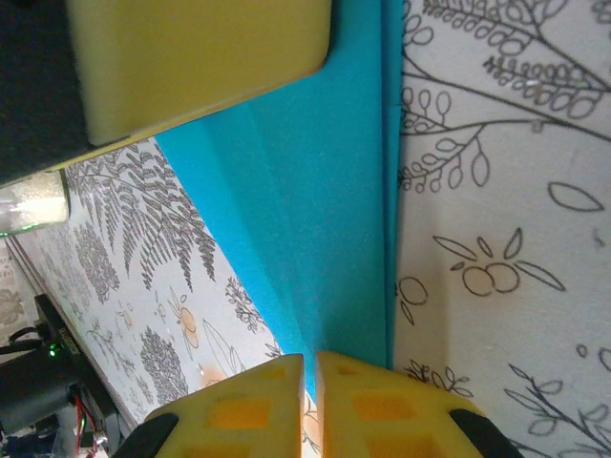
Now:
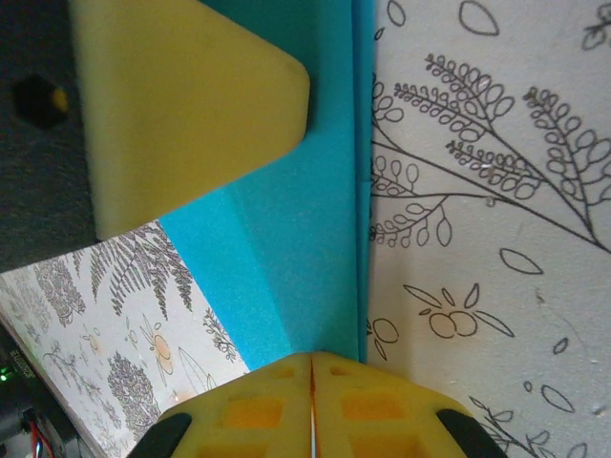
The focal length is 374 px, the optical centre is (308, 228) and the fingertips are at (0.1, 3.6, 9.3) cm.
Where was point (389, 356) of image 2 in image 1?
[416, 320]
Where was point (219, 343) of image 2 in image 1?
[241, 314]
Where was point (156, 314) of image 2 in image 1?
[181, 286]
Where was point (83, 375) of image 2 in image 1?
[119, 351]
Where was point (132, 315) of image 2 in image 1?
[160, 288]
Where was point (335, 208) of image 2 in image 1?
[360, 151]
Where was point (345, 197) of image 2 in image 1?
[371, 136]
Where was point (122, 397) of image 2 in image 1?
[153, 372]
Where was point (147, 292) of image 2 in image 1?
[173, 264]
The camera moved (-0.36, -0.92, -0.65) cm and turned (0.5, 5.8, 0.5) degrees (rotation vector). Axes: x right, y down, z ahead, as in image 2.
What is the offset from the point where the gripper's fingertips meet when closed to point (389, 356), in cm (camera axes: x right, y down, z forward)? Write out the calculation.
Match in image 1: (416, 320)
Lens distortion: small
Corrected for the turn = (416, 320) rotated by (-0.5, -5.8, -0.5) degrees = (377, 320)
Disparity in y = 320 − 356 = -36 px
Pixels from centre = 320 − 228 = 92 px
Depth = (focal length × move down − pixels from centre × move ahead) ÷ disparity = (374 × (-0.92) − 92 × (-0.65)) ÷ (-36) = (-344.08 − (-59.8)) ÷ (-36) = -284.28 ÷ (-36) = 7.9 cm
Right of the camera = (x − centre x) × depth ÷ focal length = (389 − 308) × 7.9 ÷ 374 = 1.7 cm
Down from the camera = (y − centre y) × depth ÷ focal length = (356 − 228) × 7.9 ÷ 374 = 2.7 cm
Offset = (right, down, depth) − fingertips = (1.7, 2.7, 7.9) − (0.1, 3.6, 9.3) = (1.6, -0.9, -1.4) cm
Is that point where the fingertips would close? maybe
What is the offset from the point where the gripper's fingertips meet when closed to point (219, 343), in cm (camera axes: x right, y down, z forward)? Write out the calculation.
Match in image 1: (241, 314)
Lens distortion: small
Corrected for the turn = (241, 314) rotated by (-0.5, -5.8, -0.5) degrees = (202, 320)
Disparity in y = 320 − 343 = -23 px
Pixels from centre = 320 − 228 = 92 px
Depth = (focal length × move down − pixels from centre × move ahead) ÷ disparity = (374 × (-0.92) − 92 × (-0.65)) ÷ (-23) = (-344.08 − (-59.8)) ÷ (-23) = -284.28 ÷ (-23) = 12.4 cm
Right of the camera = (x − centre x) × depth ÷ focal length = (219 − 308) × 12.4 ÷ 374 = -3.0 cm
Down from the camera = (y − centre y) × depth ÷ focal length = (343 − 228) × 12.4 ÷ 374 = 3.8 cm
Offset = (right, down, depth) − fingertips = (-3.0, 3.8, 12.4) − (0.1, 3.6, 9.3) = (-3.1, 0.2, 3.1) cm
Is that point where the fingertips would close? no
